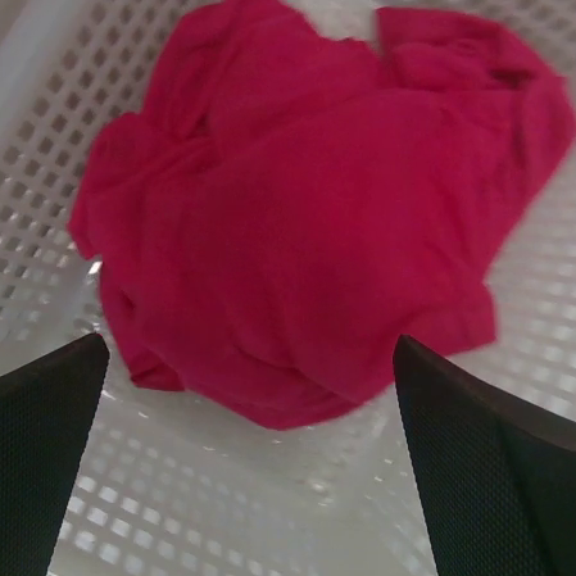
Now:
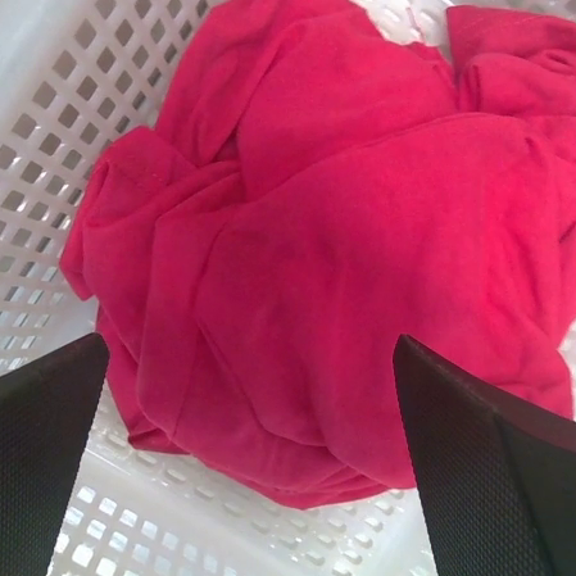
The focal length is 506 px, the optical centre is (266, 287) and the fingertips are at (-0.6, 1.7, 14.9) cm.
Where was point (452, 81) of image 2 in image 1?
[379, 67]
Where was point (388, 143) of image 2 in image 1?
[327, 116]
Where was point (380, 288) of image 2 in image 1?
[331, 234]
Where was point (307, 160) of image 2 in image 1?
[263, 132]
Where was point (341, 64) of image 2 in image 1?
[286, 57]
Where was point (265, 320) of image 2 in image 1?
[237, 261]
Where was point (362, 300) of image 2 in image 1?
[317, 244]
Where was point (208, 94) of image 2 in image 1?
[181, 85]
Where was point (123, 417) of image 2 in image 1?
[125, 360]
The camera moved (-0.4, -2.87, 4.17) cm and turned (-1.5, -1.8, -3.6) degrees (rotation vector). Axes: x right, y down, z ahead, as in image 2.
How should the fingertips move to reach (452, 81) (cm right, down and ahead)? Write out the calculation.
Match in image 1: (379, 67)
Lens distortion: small
Corrected for the turn = (379, 67) rotated by (1.5, 1.8, 3.6) degrees = (412, 57)
Disparity in x = 412 - 452 = -40 px
Pixels from centre = 412 - 266 = 146 px
Depth = (focal length * move right - pixels from centre * move ahead) / disparity = (506 * (-0.4) - 146 * 4.17) / (-40) = (-202.4 - 608.82) / (-40) = -811.22 / (-40) = 20.3 cm
Right of the camera = (x - centre x) * depth / focal length = (452 - 266) * 20.3 / 506 = 7.5 cm
Down from the camera = (y - centre y) * depth / focal length = (81 - 287) * 20.3 / 506 = -8.3 cm
Offset = (right, down, depth) - fingertips = (7.5, -8.3, 20.3) - (-0.6, 1.7, 14.9) = (8.1, -10.0, 5.4) cm
Between the fingers? no
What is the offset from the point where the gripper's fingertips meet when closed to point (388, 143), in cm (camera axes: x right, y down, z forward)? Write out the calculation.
Match in image 1: (327, 116)
Lens distortion: small
Corrected for the turn = (327, 116) rotated by (1.5, 1.8, 3.6) degrees = (355, 105)
Disparity in y = 105 - 143 = -38 px
Pixels from centre = 105 - 287 = -182 px
Depth = (focal length * move down - pixels from centre * move ahead) / disparity = (506 * (-2.87) - (-182) * 4.17) / (-38) = (-1452.22 - (-758.94)) / (-38) = -693.28 / (-38) = 18.2 cm
Right of the camera = (x - centre x) * depth / focal length = (388 - 266) * 18.2 / 506 = 4.4 cm
Down from the camera = (y - centre y) * depth / focal length = (143 - 287) * 18.2 / 506 = -5.2 cm
Offset = (right, down, depth) - fingertips = (4.4, -5.2, 18.2) - (-0.6, 1.7, 14.9) = (5.0, -6.9, 3.3) cm
Between the fingers? no
